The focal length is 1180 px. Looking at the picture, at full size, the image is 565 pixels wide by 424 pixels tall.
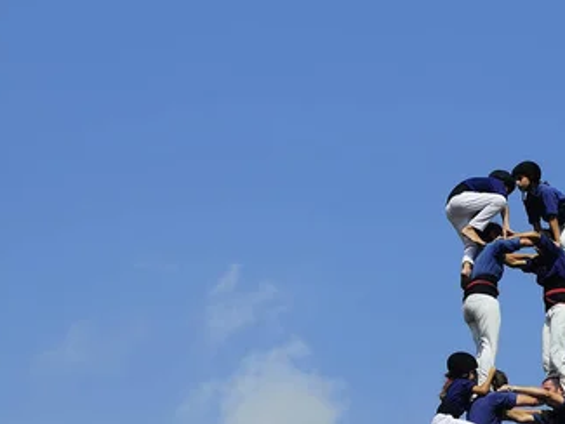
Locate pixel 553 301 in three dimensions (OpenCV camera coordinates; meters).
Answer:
(4.24, 1.40, 18.29)

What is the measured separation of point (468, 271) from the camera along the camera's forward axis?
1907cm

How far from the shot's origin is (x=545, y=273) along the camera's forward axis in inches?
728

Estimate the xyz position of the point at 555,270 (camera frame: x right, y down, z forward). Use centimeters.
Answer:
(430, 92, 1840)

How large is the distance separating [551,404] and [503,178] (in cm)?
409

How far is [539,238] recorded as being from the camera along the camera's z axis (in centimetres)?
1831

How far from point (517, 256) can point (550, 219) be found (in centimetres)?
79

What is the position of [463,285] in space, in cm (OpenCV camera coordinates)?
(291, 119, 1893)

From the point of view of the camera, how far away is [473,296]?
60.4ft

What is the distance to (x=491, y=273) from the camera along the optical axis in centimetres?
1855

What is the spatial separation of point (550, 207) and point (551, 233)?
0.42m

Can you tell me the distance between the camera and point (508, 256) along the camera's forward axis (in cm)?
1862

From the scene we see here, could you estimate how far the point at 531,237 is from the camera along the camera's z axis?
60.5 feet

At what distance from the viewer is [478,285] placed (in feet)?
60.7

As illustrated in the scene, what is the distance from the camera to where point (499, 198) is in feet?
62.6

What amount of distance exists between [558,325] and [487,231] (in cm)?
208
